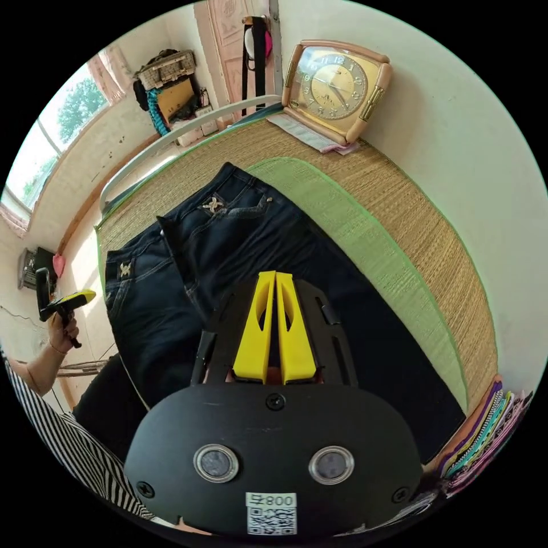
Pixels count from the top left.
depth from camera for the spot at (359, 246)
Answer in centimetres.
29.9 cm
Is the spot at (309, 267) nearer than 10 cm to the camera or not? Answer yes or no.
no
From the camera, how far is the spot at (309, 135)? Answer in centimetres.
38.0 cm
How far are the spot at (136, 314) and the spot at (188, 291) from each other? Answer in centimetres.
15.5 cm
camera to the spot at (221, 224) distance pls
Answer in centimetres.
30.7 cm
